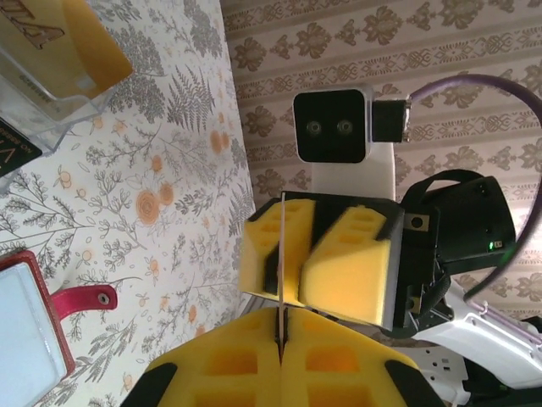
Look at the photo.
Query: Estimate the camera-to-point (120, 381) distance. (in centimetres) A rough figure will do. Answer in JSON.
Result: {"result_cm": 31}
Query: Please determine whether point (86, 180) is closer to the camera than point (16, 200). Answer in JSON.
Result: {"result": false}
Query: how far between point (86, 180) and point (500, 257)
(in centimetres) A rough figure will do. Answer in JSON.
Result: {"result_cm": 34}
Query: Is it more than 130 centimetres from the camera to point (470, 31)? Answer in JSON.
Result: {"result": false}
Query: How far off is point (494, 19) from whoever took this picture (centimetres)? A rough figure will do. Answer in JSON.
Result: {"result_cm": 57}
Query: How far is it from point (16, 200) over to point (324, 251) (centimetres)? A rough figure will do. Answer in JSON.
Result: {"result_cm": 23}
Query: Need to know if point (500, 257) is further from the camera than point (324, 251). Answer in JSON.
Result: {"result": true}
